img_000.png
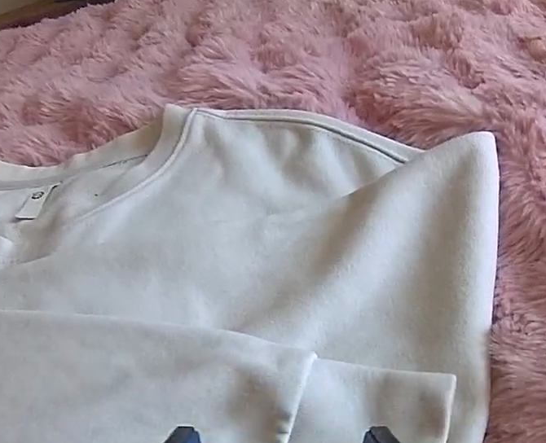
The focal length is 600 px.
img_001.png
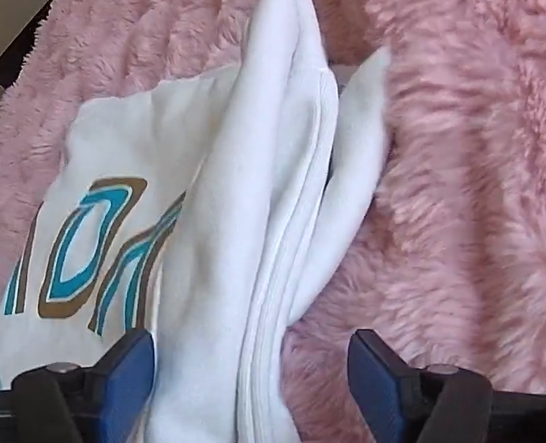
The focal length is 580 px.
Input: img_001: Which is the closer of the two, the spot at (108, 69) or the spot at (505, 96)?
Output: spot at (505, 96)
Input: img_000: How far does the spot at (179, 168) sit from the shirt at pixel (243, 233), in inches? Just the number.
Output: 3.0
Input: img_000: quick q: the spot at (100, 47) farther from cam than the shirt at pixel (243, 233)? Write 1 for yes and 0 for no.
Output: 1
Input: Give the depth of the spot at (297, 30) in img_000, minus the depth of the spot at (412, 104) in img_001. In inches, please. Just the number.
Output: 11.8
